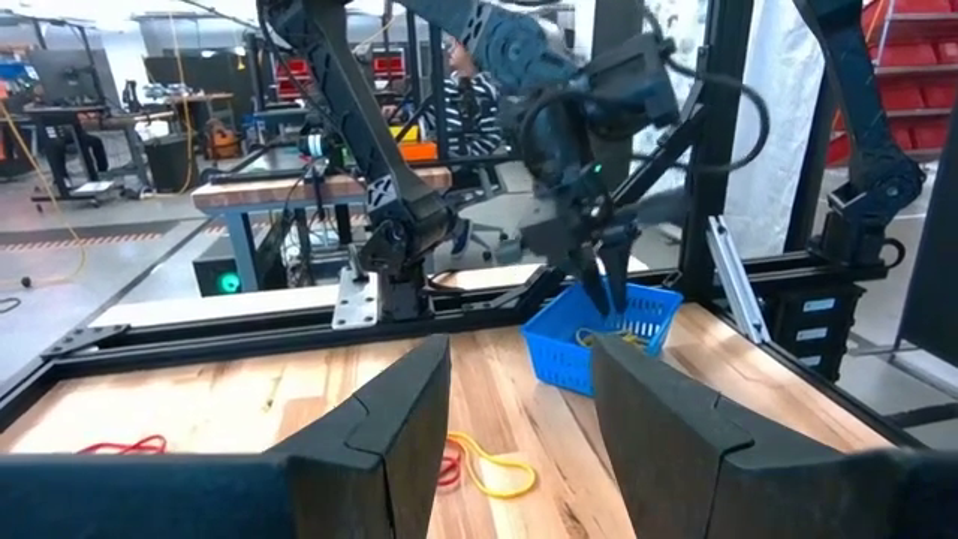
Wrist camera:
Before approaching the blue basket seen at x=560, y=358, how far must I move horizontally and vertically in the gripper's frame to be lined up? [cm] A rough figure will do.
You'd move 6 centimeters to the right and 16 centimeters down.
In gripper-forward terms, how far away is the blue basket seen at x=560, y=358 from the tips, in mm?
287 millimeters in the pointing direction.
